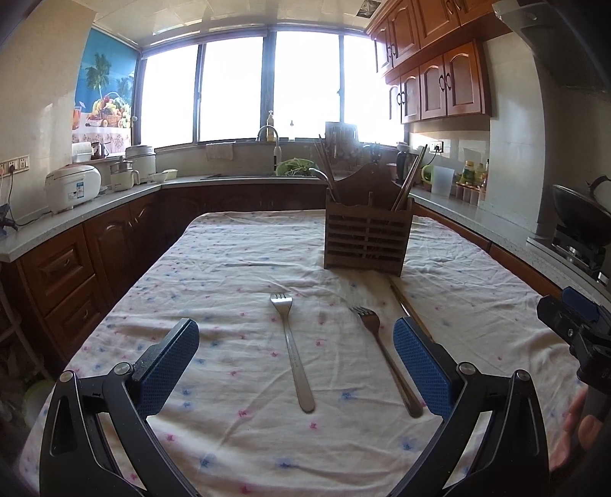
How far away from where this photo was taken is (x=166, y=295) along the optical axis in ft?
0.98

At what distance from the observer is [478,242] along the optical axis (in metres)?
0.60

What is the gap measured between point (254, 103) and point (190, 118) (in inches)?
24.05

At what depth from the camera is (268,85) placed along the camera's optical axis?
1715 millimetres

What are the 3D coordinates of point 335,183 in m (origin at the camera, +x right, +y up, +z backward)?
(0.052, 0.112, -0.399)

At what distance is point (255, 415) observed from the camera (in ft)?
0.51

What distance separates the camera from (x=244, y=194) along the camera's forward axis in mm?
1353

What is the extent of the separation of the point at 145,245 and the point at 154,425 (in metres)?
1.32

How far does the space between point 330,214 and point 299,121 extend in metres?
1.81

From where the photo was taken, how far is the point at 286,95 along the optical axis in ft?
5.81

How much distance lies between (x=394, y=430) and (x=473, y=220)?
726mm

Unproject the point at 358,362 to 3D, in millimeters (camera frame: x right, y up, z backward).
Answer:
(55, -116, -217)

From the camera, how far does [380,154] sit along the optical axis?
165.7 centimetres

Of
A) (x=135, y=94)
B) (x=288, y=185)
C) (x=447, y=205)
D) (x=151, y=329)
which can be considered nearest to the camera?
(x=151, y=329)

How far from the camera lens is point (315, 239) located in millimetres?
538

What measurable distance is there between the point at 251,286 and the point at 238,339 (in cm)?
11.1

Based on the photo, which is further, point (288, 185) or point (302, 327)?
point (288, 185)

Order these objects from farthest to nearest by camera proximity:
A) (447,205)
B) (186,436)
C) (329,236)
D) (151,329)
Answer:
(447,205) → (329,236) → (151,329) → (186,436)

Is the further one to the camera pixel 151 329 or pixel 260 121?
pixel 260 121

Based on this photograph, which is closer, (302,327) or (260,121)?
(302,327)

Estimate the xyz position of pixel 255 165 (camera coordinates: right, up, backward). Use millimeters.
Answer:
(-395, 669, -1787)

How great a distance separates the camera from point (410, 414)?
153 millimetres

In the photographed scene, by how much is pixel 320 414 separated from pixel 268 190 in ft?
4.30
